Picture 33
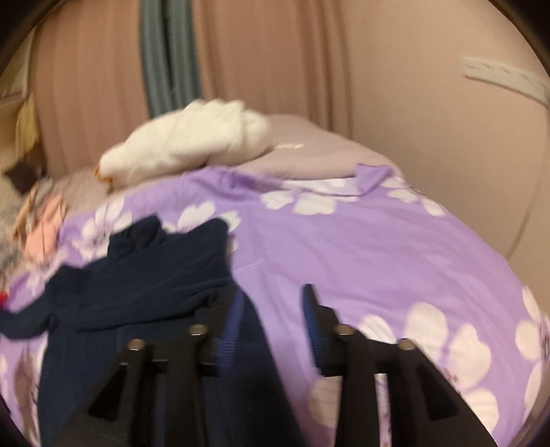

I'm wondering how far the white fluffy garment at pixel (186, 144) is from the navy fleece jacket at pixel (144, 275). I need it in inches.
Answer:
about 14.0 in
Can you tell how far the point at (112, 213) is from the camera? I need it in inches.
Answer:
about 19.4 in
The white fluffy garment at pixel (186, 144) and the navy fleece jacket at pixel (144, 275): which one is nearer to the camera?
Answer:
the navy fleece jacket
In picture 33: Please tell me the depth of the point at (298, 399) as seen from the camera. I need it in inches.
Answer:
about 6.3 in
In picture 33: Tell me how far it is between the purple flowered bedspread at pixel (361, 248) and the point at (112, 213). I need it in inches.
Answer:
about 25.2 in
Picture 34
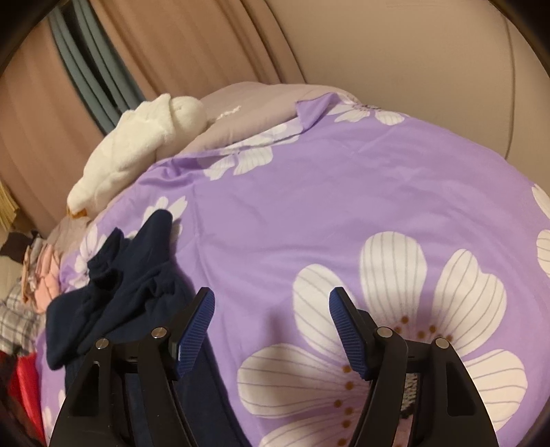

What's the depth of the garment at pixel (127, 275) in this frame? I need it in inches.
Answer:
about 11.0 in
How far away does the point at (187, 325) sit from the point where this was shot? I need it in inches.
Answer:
about 3.2 in
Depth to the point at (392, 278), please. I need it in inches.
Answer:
about 5.8 in
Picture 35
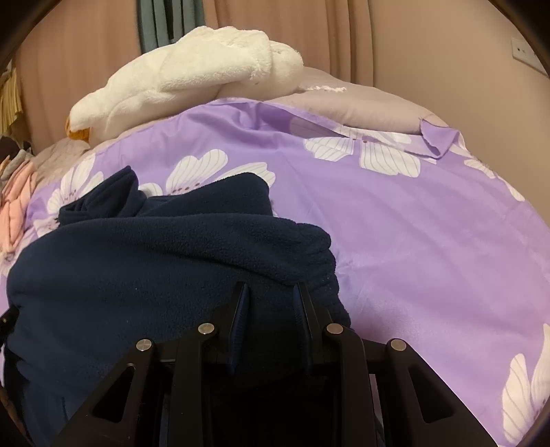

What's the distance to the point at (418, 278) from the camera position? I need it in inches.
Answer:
about 4.8 in
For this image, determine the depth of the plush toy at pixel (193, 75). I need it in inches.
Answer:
about 10.6 in
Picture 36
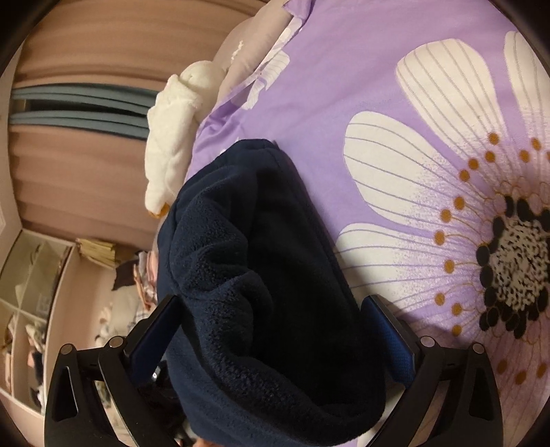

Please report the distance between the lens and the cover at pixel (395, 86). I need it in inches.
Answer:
about 3.4 in
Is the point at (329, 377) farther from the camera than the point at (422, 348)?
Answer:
yes
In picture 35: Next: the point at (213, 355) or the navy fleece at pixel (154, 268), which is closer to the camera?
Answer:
the point at (213, 355)
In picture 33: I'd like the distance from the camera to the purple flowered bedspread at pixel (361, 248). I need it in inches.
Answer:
about 12.6 in
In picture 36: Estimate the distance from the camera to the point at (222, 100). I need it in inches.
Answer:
about 15.2 in
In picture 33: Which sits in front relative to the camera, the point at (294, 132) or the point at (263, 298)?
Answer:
the point at (263, 298)
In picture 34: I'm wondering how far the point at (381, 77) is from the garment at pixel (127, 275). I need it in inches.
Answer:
about 39.1 in
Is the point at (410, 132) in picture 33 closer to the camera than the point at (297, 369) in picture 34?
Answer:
no
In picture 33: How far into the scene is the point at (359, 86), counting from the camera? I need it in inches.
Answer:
about 37.2 in
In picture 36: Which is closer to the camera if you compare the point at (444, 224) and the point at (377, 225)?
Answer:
the point at (444, 224)
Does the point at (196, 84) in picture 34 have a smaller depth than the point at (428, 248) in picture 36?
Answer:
no
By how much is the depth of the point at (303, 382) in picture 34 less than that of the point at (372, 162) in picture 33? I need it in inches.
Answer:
15.7 in
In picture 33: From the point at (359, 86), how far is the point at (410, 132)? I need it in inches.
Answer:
about 18.7 in
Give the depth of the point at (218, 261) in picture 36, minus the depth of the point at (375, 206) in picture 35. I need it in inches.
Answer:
-2.9 in
